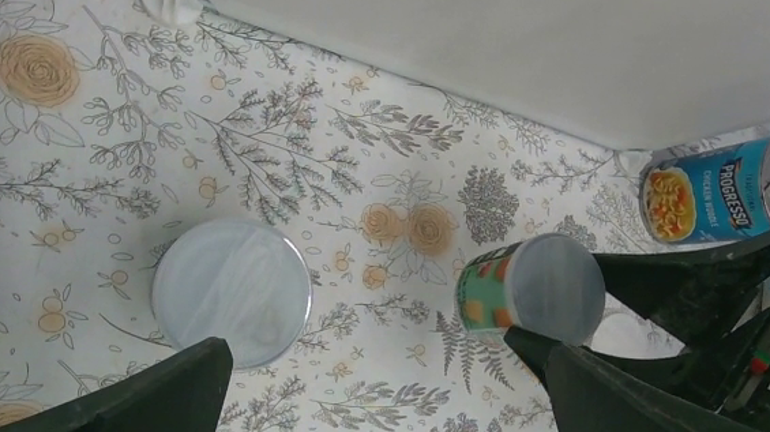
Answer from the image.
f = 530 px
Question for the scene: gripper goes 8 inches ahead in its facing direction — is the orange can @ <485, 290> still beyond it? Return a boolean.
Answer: False
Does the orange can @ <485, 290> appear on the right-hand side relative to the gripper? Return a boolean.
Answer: True
